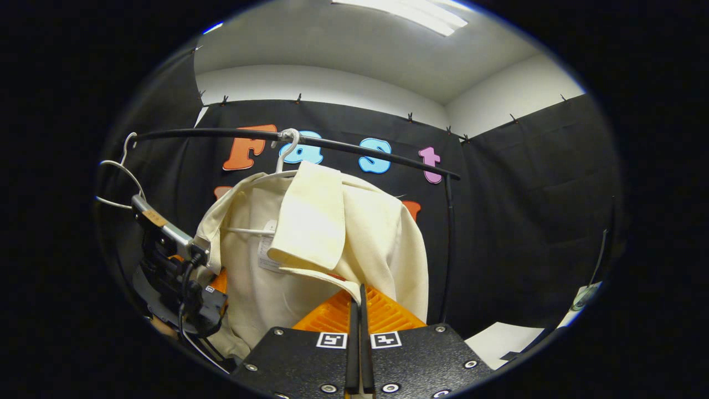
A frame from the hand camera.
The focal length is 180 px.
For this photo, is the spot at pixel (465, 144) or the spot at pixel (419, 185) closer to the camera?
the spot at pixel (419, 185)
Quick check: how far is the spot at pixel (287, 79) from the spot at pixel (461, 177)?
roughly 2.19 metres
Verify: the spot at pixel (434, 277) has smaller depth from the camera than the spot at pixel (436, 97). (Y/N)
Y
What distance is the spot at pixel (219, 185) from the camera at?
roughly 0.72 metres
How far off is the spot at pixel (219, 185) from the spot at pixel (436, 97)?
roughly 2.95 metres
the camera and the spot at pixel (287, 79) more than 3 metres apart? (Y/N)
N
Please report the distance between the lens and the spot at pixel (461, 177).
roughly 1.27 metres
